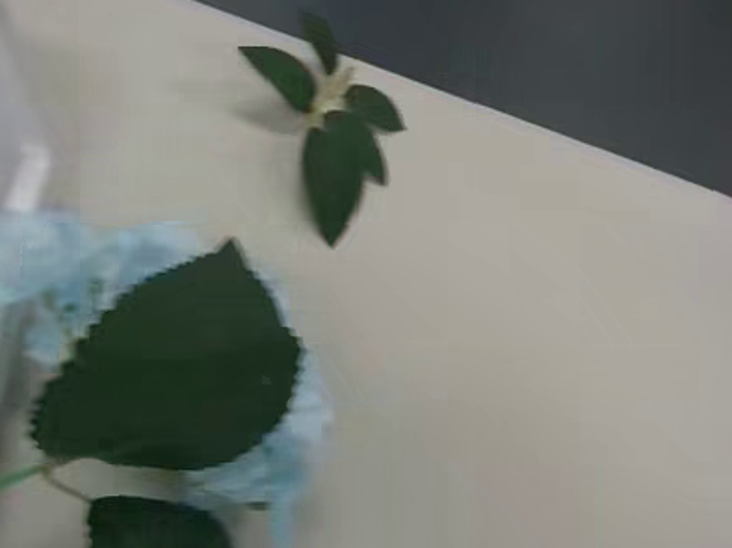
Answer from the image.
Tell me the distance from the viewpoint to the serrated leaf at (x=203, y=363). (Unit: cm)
24.5 cm
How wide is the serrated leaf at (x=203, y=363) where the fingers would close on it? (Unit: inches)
3.5 in
